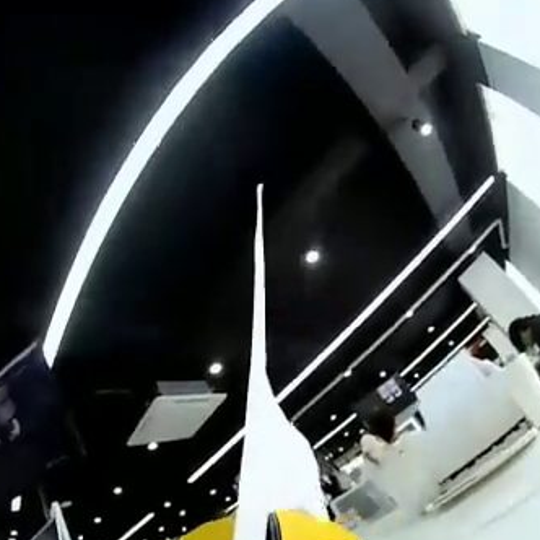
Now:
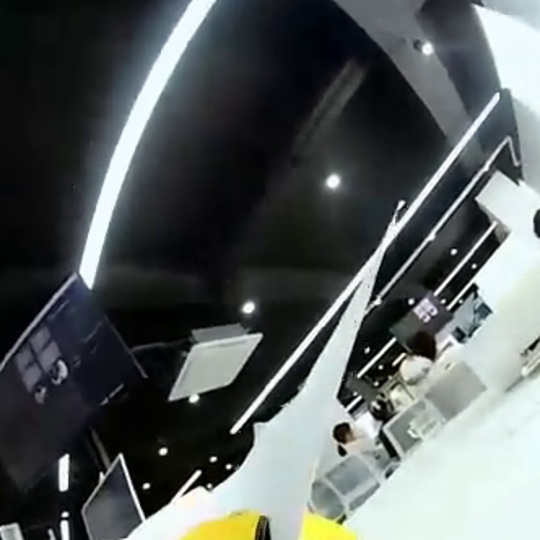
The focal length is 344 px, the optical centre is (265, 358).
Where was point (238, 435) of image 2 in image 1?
[195, 484]
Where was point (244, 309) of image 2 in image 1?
[211, 369]
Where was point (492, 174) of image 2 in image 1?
[477, 256]
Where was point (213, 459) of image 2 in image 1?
[167, 504]
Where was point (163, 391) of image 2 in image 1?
[122, 436]
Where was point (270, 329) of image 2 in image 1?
[235, 390]
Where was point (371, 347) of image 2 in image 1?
[336, 415]
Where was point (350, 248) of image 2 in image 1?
[326, 317]
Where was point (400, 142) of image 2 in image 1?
[388, 219]
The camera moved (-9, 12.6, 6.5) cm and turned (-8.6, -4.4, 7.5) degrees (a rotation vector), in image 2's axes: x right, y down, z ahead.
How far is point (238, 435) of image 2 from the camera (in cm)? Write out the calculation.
In image 1: (195, 484)
Lens distortion: too large to triangulate
Estimated depth ≈ 591.8 cm
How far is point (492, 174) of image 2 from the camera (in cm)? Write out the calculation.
In image 1: (477, 256)
Lens distortion: too large to triangulate
Estimated depth ≈ 402.9 cm
